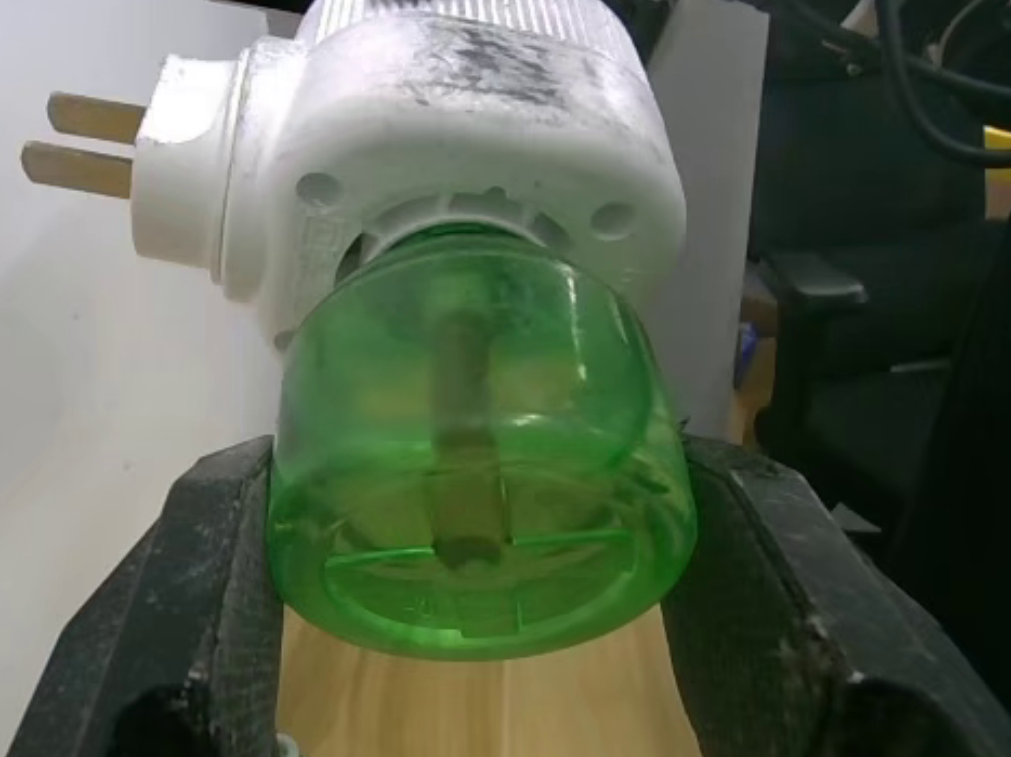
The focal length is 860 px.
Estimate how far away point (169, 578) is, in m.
0.069
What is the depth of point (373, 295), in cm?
8.8
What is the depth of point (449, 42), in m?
0.100
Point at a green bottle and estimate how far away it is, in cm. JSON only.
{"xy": [479, 487], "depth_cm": 7.6}
